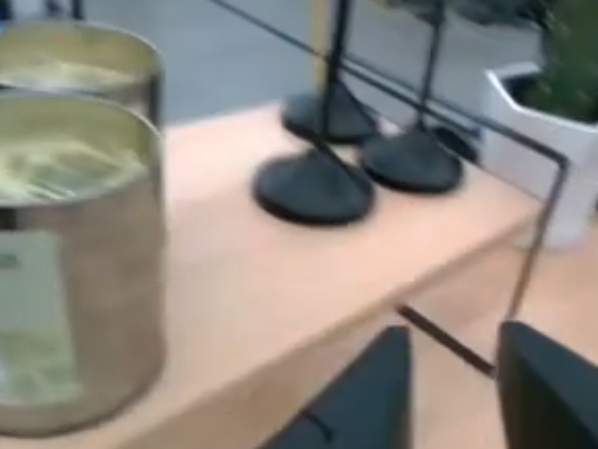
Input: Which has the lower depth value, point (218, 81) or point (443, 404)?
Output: point (443, 404)
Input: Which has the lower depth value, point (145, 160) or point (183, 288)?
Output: point (145, 160)
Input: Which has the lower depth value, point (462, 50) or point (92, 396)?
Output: point (92, 396)
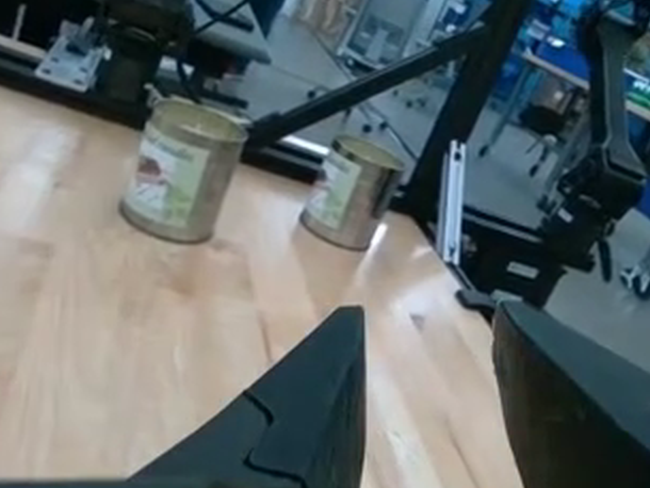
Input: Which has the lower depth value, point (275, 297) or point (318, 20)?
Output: point (275, 297)
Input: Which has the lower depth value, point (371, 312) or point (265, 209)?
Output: point (371, 312)
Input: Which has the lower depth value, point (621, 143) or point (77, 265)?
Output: point (77, 265)
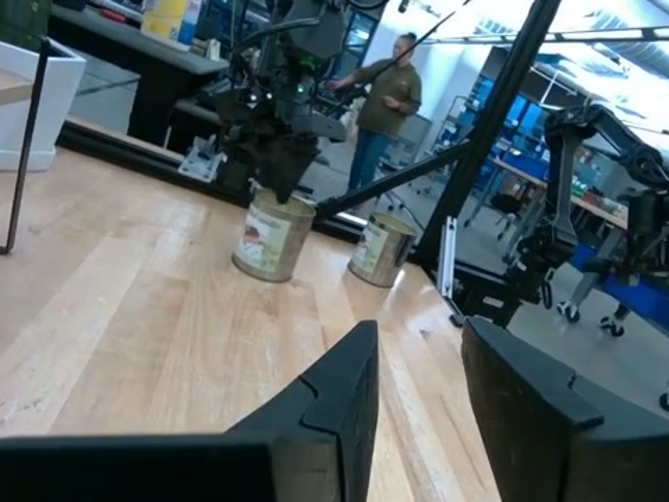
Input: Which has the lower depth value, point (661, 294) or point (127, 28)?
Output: point (127, 28)
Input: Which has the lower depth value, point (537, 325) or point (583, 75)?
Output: point (537, 325)
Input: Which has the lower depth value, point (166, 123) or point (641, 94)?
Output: point (166, 123)
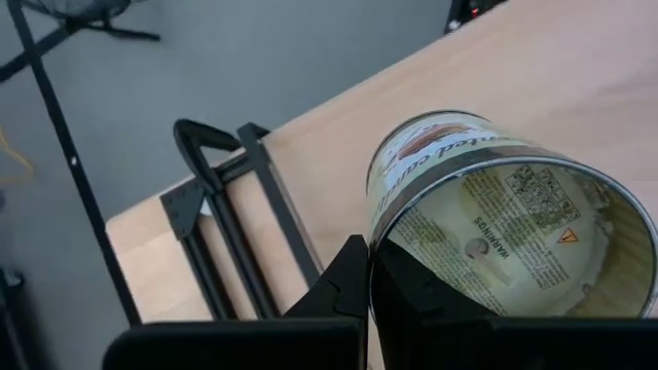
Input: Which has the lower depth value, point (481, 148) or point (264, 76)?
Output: point (481, 148)
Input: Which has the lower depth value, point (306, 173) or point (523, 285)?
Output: point (523, 285)
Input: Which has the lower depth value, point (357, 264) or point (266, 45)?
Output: point (357, 264)
